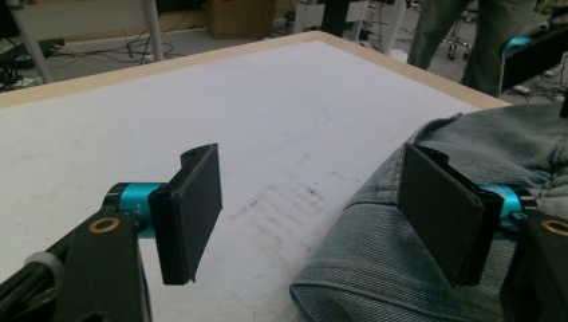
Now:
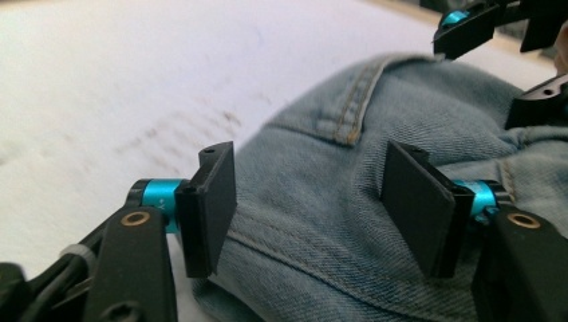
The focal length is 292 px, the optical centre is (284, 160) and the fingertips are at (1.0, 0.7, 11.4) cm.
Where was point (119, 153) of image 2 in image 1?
[232, 219]
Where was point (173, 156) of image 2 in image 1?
[274, 225]
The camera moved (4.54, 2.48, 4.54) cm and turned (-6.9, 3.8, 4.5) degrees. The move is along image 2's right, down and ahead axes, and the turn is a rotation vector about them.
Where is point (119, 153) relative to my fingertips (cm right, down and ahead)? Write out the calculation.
In image 1: (232, 219)
Lens distortion: small
Corrected for the turn = (232, 219) rotated by (6.9, -3.8, -4.5) degrees = (216, 188)
Parallax in x = 216 - 119 = 97 px
Pixels from centre = 216 - 284 = -68 px
Depth = (focal length * move right - pixels from centre * move ahead) / parallax = (292 * 4.54 - (-68) * 4.54) / 97 = (1325.68 - (-308.72)) / 97 = 1634.4 / 97 = 16.8 cm
Right of the camera = (x - centre x) * depth / focal length = (119 - 284) * 16.8 / 292 = -9.5 cm
Down from the camera = (y - centre y) * depth / focal length = (153 - 160) * 16.8 / 292 = -0.4 cm
From the fingertips = (right, down, depth) - fingertips = (-9.5, -0.4, 16.8) - (1.0, 0.7, 11.4) = (-10.5, -1.1, 5.4) cm
Between the fingers? no
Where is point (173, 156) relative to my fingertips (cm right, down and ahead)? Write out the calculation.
In image 1: (274, 225)
Lens distortion: small
Corrected for the turn = (274, 225) rotated by (6.9, -3.8, -4.5) degrees = (259, 190)
Parallax in x = 259 - 173 = 86 px
Pixels from centre = 259 - 284 = -25 px
Depth = (focal length * move right - pixels from centre * move ahead) / parallax = (292 * 4.54 - (-25) * 4.54) / 86 = (1325.68 - (-113.5)) / 86 = 1439.18 / 86 = 16.7 cm
Right of the camera = (x - centre x) * depth / focal length = (173 - 284) * 16.7 / 292 = -6.3 cm
Down from the camera = (y - centre y) * depth / focal length = (156 - 160) * 16.7 / 292 = -0.2 cm
From the fingertips = (right, down, depth) - fingertips = (-6.3, -0.2, 16.7) - (1.0, 0.7, 11.4) = (-7.3, -0.9, 5.3) cm
Between the fingers? no
